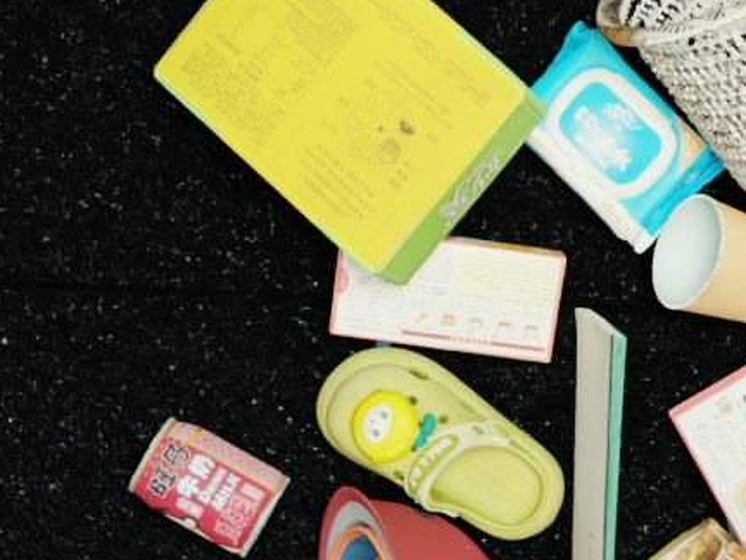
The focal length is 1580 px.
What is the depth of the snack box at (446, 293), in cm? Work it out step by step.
Opposite edges: (335, 276), (560, 306)
True span ≈ 15.9 cm
Span in pixels = √((560 - 335)² + (306 - 276)²) = 227 px
Distance from the camera = focal length · true span / span in pixels = 1580 · 15.9 / 227 = 110.7 cm
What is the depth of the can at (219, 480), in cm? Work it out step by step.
Opposite edges: (146, 450), (268, 519)
True span ≈ 9.9 cm
Span in pixels = √((268 - 146)² + (519 - 450)²) = 140 px
Distance from the camera = focal length · true span / span in pixels = 1580 · 9.9 / 140 = 111.7 cm
